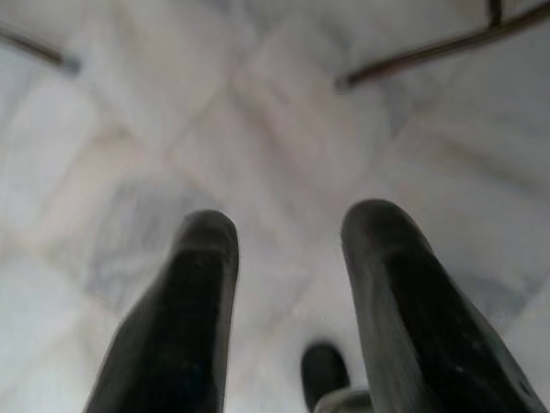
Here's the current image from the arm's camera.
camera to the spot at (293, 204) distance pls Looks like 674 millimeters.
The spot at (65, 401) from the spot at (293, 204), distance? approx 475 millimeters
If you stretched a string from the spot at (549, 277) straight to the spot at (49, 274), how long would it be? Roughly 802 millimeters in a straight line.
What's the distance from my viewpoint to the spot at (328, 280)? 655 millimeters, roughly.
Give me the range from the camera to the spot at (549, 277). Approximately 663 millimeters.
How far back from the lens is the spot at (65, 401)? 639 millimeters, roughly.
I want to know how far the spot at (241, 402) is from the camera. 628 millimeters.
